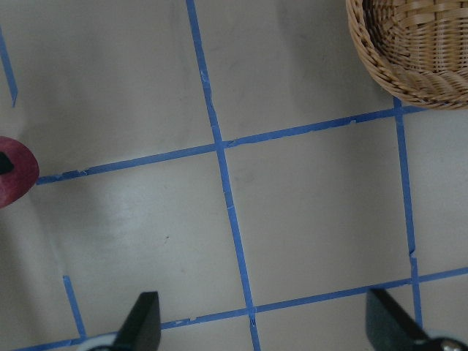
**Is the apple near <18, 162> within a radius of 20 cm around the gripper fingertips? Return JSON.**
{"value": false}

